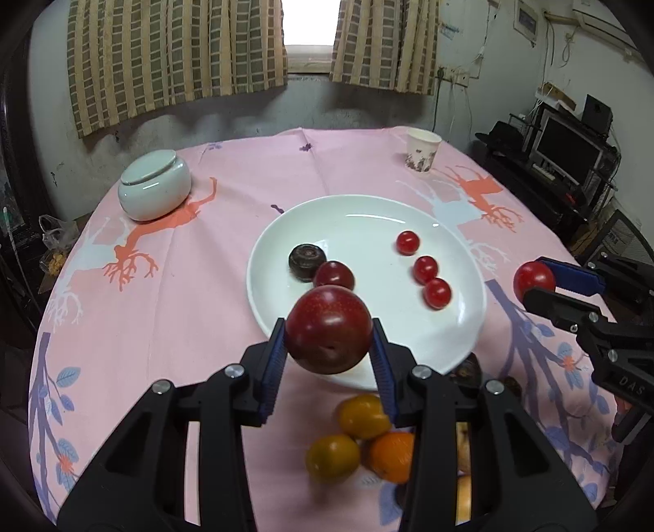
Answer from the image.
The estimated distance from the pale green lidded jar @ x=155, y=190 to point x=332, y=427 is 38cm.
Of the two, point x=356, y=281 and the white plate @ x=458, y=327, the farther is point x=356, y=281.
The depth of the pale green lidded jar @ x=155, y=190 is 31cm.
From the viewpoint, the paper cup @ x=423, y=154 is farther than the dark red plum @ x=328, y=330 by approximately 34cm.
Between point x=312, y=228 and point x=332, y=427, the lens is nearest to point x=332, y=427.
Comparing how far point x=448, y=258 and point x=403, y=412 are from the camera, the nearer is point x=403, y=412.
